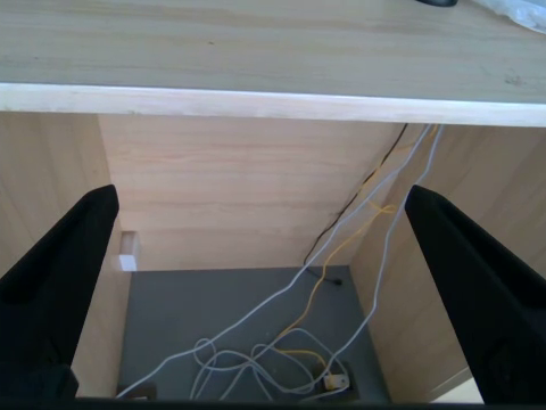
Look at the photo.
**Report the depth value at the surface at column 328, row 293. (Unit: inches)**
Roughly 50.9 in.

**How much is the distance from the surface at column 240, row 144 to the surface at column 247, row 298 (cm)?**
Roughly 55.4 cm.

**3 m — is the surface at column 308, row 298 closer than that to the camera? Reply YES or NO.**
YES.

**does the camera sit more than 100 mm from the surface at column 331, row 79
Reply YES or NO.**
YES.

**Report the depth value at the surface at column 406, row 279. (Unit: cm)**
Roughly 105.5 cm.

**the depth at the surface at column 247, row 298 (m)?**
Roughly 1.236 m.

